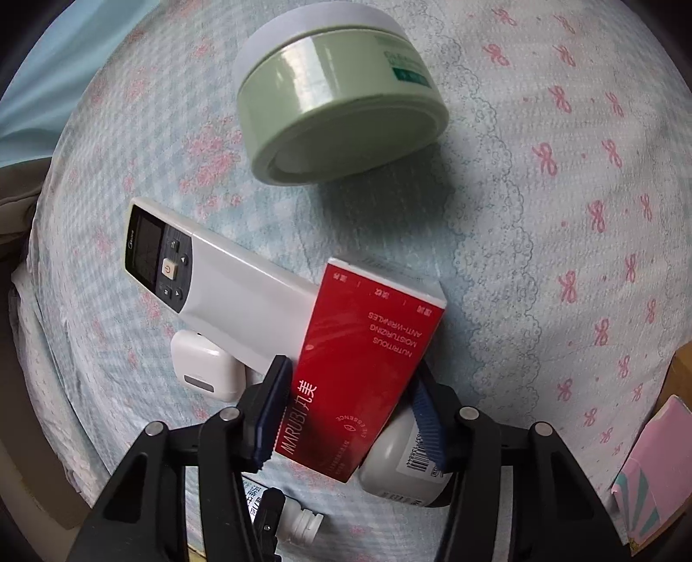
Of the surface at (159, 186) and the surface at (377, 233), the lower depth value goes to the surface at (377, 233).
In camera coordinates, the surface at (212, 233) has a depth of 5.0 in.
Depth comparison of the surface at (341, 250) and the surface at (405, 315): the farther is the surface at (341, 250).
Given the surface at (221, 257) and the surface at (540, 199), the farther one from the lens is the surface at (221, 257).
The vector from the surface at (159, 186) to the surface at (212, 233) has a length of 2.7 in.
